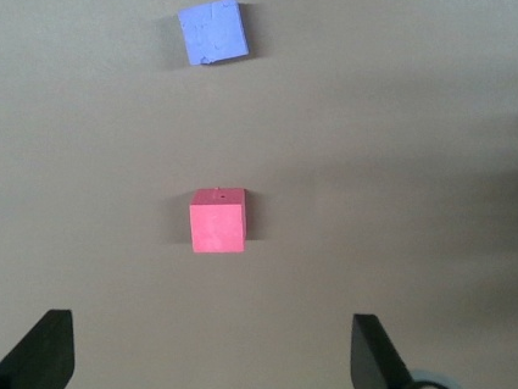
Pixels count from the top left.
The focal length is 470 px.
Prompt: For a 0.05 metres opening, is the purple-blue cube near (212, 29) narrow enough? Write 1 for yes and 0 for no.
Response: 0

Prompt: Teleop here, how wide is the red-pink cube near (218, 227) so I can set the jaws? (in meters)
Response: 0.063

Prompt: Let me know the depth of the purple-blue cube near (212, 29). (in meters)
Response: 0.493

